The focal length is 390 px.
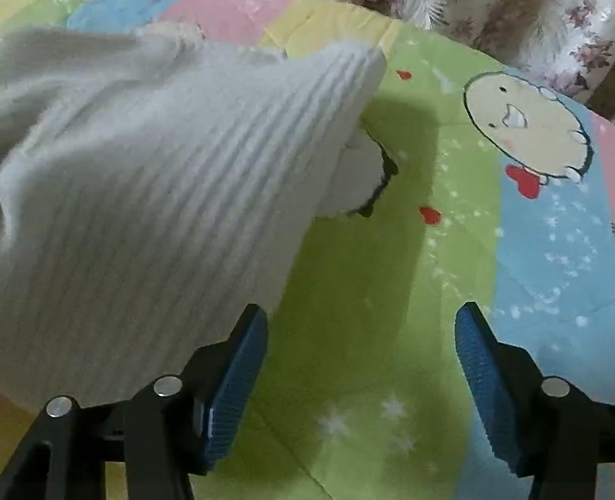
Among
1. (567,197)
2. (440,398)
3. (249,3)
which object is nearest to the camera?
(440,398)

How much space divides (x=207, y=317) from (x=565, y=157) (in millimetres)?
313

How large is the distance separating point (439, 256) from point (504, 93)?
207 millimetres

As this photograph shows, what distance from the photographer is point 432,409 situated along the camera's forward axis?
0.583ft

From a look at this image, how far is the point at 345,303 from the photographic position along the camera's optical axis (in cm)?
20.2

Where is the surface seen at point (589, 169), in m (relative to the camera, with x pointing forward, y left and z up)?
(0.280, -0.253, 0.068)

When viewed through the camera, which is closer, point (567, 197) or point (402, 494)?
point (402, 494)

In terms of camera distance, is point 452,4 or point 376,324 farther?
point 452,4

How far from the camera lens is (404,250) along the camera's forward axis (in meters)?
0.22

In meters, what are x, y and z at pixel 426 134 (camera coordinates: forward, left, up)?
(0.270, -0.087, 0.085)

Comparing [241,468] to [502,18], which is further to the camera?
[502,18]

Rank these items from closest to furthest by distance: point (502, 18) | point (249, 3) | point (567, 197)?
point (567, 197) < point (249, 3) < point (502, 18)

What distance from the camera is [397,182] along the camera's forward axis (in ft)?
0.80

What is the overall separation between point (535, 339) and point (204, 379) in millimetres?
197

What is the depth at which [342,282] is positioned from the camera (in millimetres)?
208

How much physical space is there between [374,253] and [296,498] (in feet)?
0.45

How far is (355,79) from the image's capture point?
0.669ft

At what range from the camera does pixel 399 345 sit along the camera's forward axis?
0.19 meters

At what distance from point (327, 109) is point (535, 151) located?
0.20 meters

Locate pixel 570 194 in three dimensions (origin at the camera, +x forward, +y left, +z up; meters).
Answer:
(0.261, -0.211, 0.042)

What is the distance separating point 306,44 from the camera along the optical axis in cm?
30.9

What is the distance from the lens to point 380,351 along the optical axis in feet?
0.63

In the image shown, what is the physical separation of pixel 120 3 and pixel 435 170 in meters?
0.37
